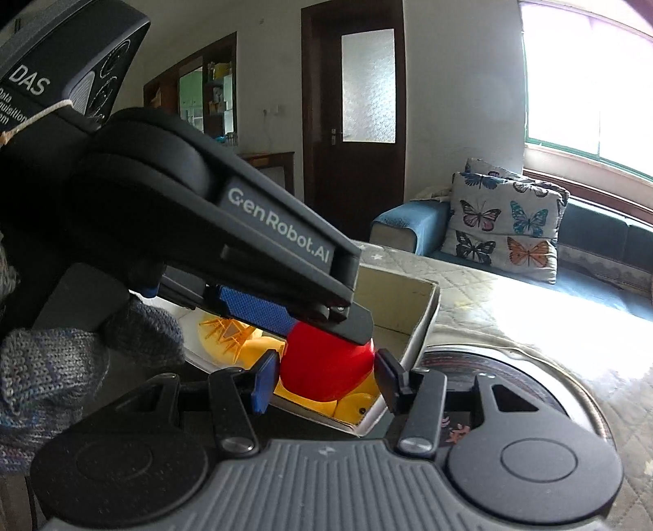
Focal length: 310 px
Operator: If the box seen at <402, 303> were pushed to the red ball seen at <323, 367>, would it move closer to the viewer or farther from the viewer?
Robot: closer
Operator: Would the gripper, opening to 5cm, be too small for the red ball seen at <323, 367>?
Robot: no
